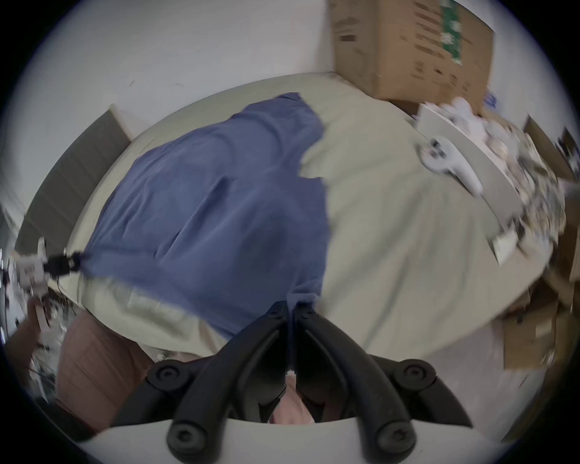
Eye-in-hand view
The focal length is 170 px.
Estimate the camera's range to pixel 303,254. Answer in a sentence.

From the viewpoint of this photo, pixel 303,254 is 18.8 centimeters away.

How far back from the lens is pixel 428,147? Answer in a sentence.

From where the picture was taken, pixel 428,147 is about 21.5 centimeters away.

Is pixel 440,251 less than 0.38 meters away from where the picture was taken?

yes

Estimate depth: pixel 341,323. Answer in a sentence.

The distance between the lens and pixel 341,323 is 14.9 centimeters.

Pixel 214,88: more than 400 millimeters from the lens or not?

yes

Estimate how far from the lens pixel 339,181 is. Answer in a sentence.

In this image, the depth of pixel 339,181 is roughly 22.7 centimeters.

